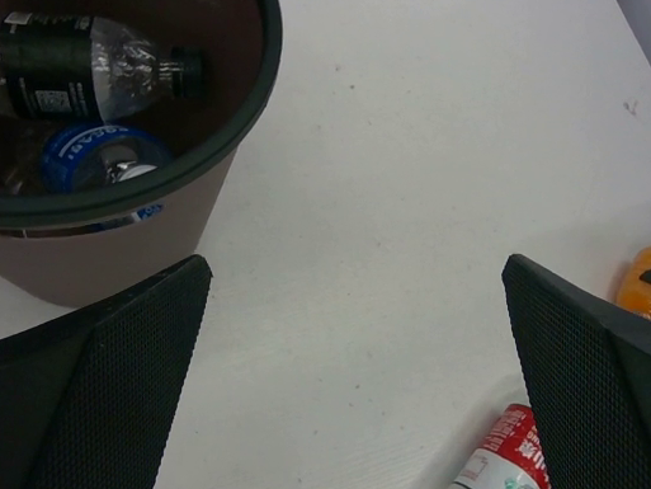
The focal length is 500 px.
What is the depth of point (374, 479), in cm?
40.2
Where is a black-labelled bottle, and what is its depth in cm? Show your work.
Pixel: (32, 65)
Edge pixels: (81, 120), (84, 17)
Size in pixels = √((84 - 81)² + (120 - 17)²) = 103 px
Physical size ≈ 5.6 cm
Distance from the camera = focal length · physical size / size in pixels = 500 · 5.6 / 103 = 27.2 cm
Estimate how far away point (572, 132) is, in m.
0.655
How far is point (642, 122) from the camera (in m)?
0.721
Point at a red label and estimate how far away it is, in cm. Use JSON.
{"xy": [512, 437], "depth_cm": 40.7}
